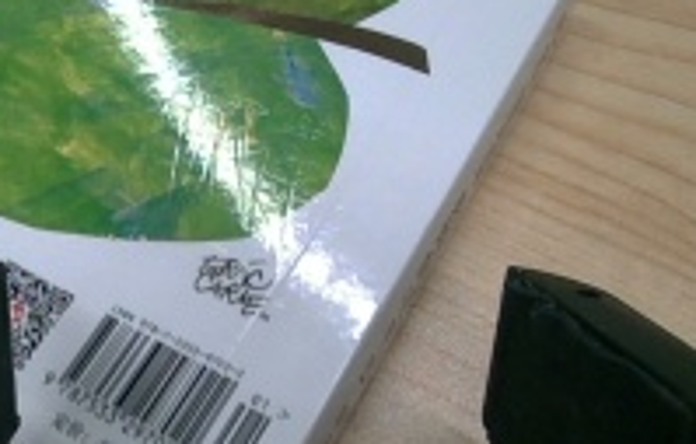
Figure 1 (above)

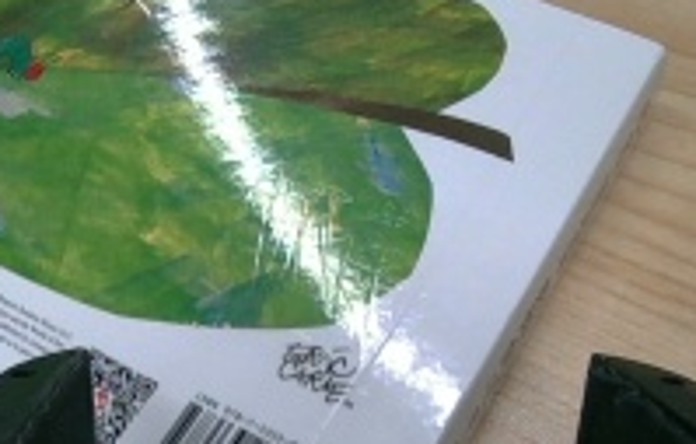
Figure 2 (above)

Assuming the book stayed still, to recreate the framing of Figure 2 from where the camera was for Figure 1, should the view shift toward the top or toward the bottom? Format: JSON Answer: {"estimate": "toward the top"}
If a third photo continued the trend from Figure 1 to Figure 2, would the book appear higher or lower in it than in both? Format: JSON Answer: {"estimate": "lower"}
